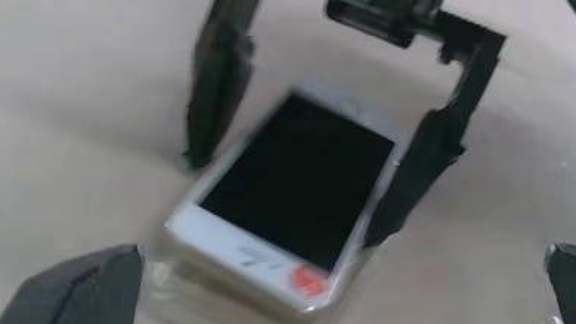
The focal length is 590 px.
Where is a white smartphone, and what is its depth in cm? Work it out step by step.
Pixel: (278, 215)
Endpoints: (227, 153), (363, 234)
Size in pixels = sqrt((363 - 227)**2 + (234 - 153)**2) = 158 px
Physical size ~ 5.7 cm
Distance from the camera = focal length * physical size / size in pixels = 590 * 5.7 / 158 = 21.3 cm
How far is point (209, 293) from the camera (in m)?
0.18
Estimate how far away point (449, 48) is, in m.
0.20
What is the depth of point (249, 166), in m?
0.21
